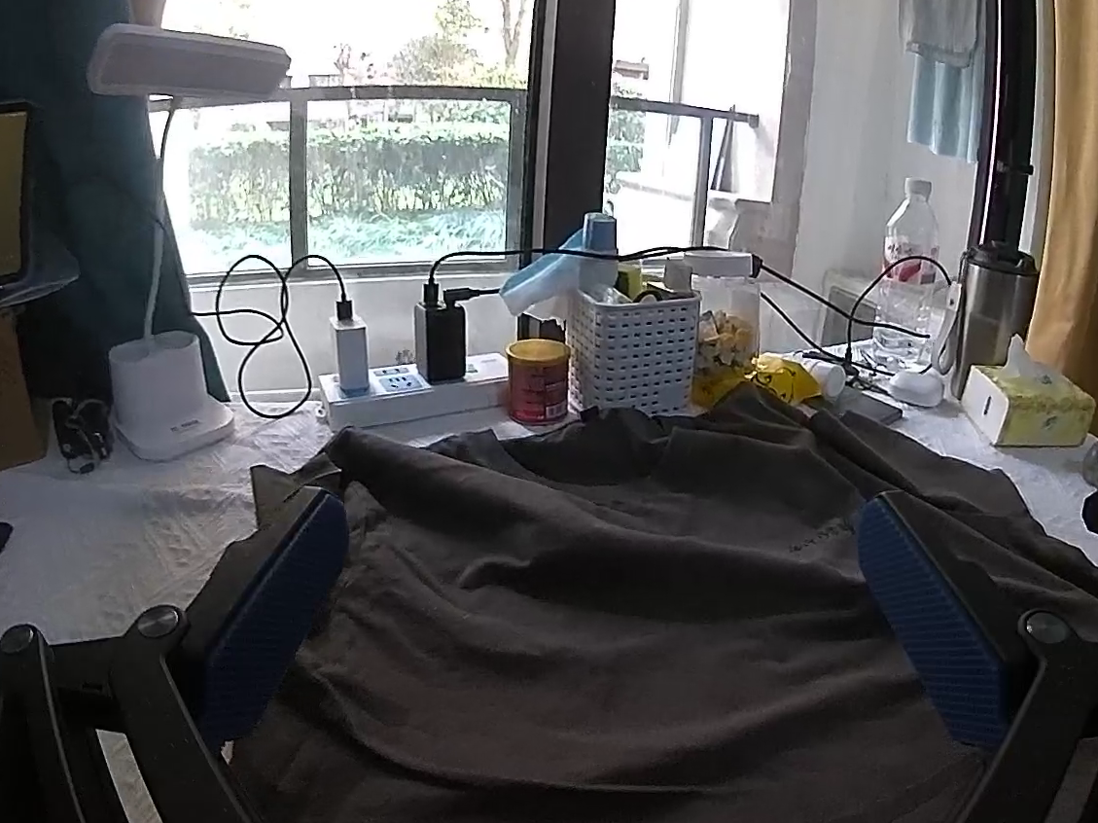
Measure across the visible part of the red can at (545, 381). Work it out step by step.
Real span ≈ 5.1 cm
Opposite edges: (509, 381), (568, 381)
Span in pixels = 568 − 509 = 59 px
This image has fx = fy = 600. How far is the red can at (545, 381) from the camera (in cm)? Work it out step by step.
Depth = focal length × real span ÷ span in pixels = 600 × 5.1 ÷ 59 = 51.9 cm
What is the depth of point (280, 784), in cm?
15.6
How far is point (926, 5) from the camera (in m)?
1.501
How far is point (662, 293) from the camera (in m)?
0.522
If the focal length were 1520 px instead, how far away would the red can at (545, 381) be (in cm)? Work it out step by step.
Depth = focal length × real span ÷ span in pixels = 1520 × 5.1 ÷ 59 = 131.4 cm
